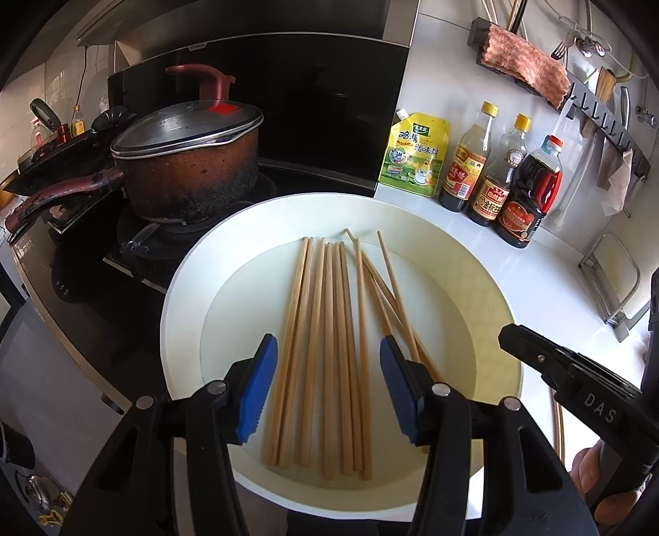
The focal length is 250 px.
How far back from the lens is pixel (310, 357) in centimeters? 19.6
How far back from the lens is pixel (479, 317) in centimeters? 22.7
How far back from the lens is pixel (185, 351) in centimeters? 15.5
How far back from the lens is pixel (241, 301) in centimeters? 22.6
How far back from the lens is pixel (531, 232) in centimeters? 40.2
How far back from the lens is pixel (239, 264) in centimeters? 25.1
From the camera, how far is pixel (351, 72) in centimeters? 33.5
